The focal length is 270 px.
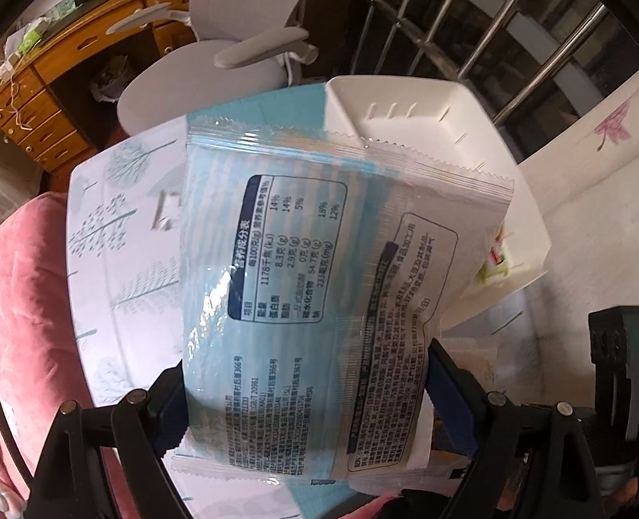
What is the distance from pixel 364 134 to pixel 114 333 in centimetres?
43.8

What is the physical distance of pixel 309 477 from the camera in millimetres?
83

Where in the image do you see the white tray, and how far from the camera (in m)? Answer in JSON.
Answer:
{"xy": [409, 122], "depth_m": 0.394}

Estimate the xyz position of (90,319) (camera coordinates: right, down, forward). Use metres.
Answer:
(-0.302, 0.076, 0.260)

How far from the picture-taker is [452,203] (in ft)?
0.279

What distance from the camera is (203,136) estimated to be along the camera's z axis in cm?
7.2

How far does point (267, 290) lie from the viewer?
0.259ft

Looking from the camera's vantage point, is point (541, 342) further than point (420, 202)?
Yes

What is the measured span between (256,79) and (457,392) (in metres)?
0.797

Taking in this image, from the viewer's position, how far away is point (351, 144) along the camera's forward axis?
0.079 meters

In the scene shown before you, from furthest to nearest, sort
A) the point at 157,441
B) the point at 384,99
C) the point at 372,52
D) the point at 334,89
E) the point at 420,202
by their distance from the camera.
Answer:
the point at 372,52 > the point at 384,99 > the point at 334,89 > the point at 420,202 > the point at 157,441

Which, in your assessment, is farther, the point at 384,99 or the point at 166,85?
the point at 166,85

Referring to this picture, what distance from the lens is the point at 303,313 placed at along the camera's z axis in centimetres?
8.2

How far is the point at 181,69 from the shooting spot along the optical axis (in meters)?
0.604

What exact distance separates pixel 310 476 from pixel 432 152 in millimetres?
437

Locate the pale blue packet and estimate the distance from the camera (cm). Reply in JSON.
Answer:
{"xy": [315, 278], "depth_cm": 8.2}

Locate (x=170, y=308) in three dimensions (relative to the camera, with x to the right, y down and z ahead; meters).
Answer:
(-0.175, 0.057, 0.282)

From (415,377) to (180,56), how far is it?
3.318 feet

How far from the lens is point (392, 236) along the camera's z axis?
8.7 centimetres
